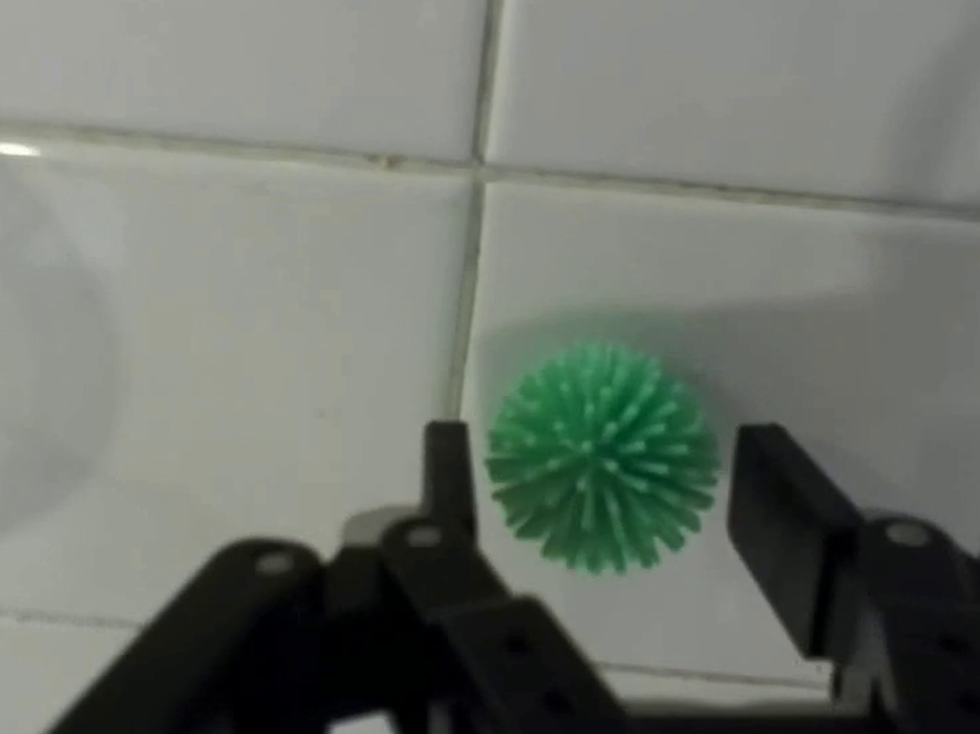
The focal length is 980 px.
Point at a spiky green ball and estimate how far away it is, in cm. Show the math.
Location: (602, 460)
Edges: (509, 395), (699, 528)
Span in pixels = sqrt((699 - 509)^2 + (528 - 395)^2) = 232 px
Actual span ≈ 4.0 cm
Distance = focal length * actual span / span in pixels = 980 * 4.0 / 232 = 16.9 cm
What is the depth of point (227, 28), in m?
0.156
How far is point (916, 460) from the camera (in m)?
0.191
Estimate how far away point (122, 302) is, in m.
0.181
